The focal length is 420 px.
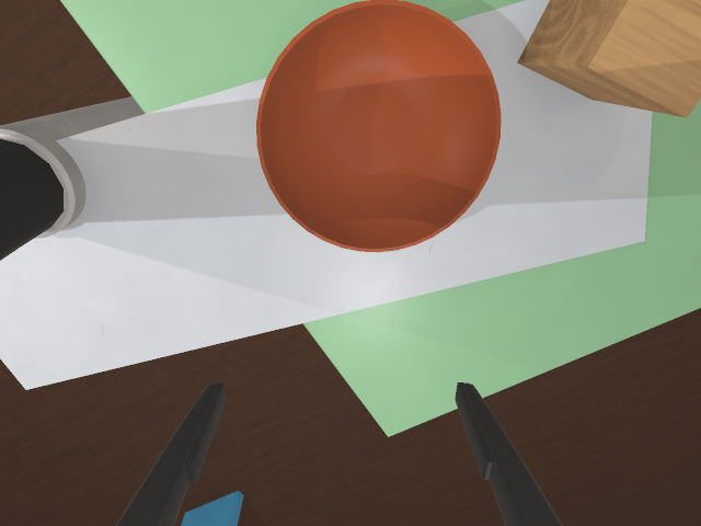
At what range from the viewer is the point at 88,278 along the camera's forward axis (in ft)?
1.290

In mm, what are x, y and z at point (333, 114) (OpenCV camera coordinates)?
(-13, -116, 330)

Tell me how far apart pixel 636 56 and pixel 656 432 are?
7.038ft

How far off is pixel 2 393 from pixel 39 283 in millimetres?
1682

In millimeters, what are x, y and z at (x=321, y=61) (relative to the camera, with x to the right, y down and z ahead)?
(-21, -144, 301)

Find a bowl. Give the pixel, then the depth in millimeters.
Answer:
(378, 125), 335 millimeters

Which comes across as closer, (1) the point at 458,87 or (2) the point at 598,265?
(1) the point at 458,87

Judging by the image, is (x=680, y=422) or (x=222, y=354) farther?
(x=680, y=422)

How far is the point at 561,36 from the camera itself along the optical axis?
0.270 meters

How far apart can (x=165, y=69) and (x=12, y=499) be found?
2417 mm

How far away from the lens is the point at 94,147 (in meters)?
0.340

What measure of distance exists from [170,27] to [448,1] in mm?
202

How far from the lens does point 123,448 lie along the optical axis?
5.807ft

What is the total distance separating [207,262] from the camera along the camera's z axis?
0.389 metres

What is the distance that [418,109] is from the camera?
33.0 centimetres

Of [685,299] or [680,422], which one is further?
[680,422]

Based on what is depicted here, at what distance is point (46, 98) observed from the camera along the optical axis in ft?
3.787

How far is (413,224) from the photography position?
34.5cm

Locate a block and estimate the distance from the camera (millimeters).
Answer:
[622, 52], 227 millimeters
